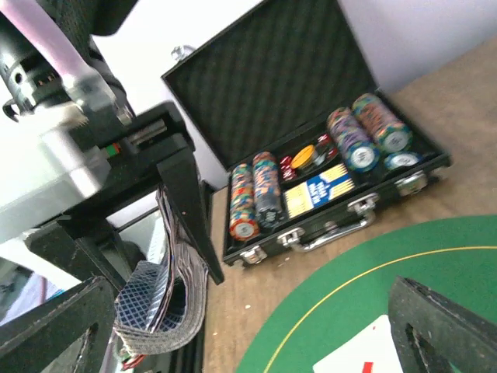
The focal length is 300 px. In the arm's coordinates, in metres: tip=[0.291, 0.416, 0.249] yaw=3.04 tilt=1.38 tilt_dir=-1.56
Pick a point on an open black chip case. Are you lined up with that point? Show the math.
Open black chip case: at (326, 179)
Going straight down, the gripper lands: below the picture
Gap right in the picture ~ 0.004 m
Gap up in the picture ~ 0.279 m
Picture right, in the arm's axes = (cos(yaw), sin(yaw)) = (cos(3.04), sin(3.04)) = (-0.995, 0.101)
Picture up, in the arm's axes = (-sin(yaw), cos(yaw)) = (-0.101, -0.995)
Move = gap right * picture right + gap up * picture up = 0.004 * (-0.995, 0.101) + 0.279 * (-0.101, -0.995) = (-0.032, -0.277) m
New position = tip + move = (0.291, 0.416) + (-0.032, -0.277) = (0.259, 0.139) m
Distance to move = sqrt((-0.032)**2 + (-0.277)**2) = 0.279 m
Lined up (within 0.02 m)? 0.279 >= 0.02, so no
